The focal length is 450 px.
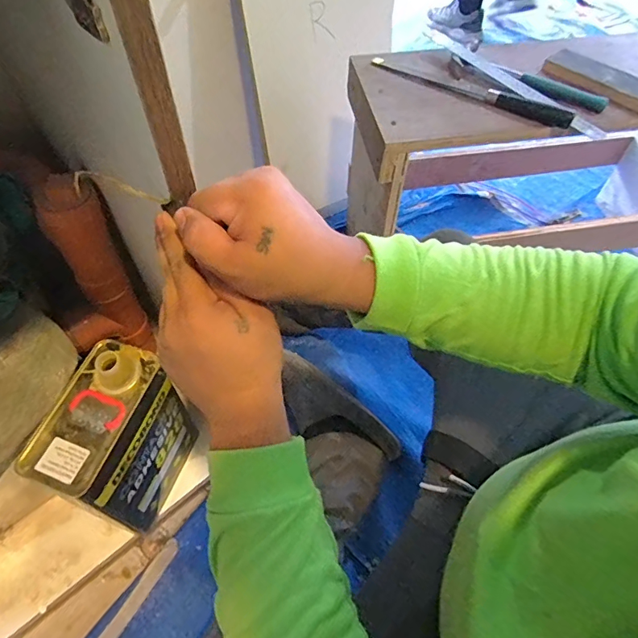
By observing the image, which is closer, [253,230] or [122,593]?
[253,230]

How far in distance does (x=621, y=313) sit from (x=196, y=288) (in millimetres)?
282

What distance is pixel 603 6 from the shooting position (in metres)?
1.825

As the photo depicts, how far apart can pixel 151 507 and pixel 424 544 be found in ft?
1.196

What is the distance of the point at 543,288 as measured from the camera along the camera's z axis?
0.327 meters

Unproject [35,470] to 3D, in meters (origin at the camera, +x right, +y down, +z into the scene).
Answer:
(-0.290, 0.154, 0.463)

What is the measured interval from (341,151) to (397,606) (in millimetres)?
838

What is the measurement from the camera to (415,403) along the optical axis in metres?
0.884

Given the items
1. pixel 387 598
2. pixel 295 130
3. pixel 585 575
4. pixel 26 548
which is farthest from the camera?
pixel 295 130

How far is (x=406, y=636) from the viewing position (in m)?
0.468

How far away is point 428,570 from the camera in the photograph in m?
0.487

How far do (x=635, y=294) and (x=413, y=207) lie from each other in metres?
0.911

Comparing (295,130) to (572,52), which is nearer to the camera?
(572,52)

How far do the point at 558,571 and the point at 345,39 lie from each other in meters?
0.894

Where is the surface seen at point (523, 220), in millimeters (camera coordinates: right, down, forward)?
(510, -252, 1146)

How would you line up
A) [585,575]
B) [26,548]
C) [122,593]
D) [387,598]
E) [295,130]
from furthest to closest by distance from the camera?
[295,130], [122,593], [26,548], [387,598], [585,575]

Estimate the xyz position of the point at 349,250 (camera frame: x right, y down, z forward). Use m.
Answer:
(0.020, -0.047, 0.302)

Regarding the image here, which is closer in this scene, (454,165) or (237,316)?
(237,316)

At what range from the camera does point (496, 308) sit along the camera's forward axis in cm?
32.5

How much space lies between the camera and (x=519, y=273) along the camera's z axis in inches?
13.06

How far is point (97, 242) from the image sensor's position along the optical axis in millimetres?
538

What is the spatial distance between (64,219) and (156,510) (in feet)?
1.367

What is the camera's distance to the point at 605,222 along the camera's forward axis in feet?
2.750
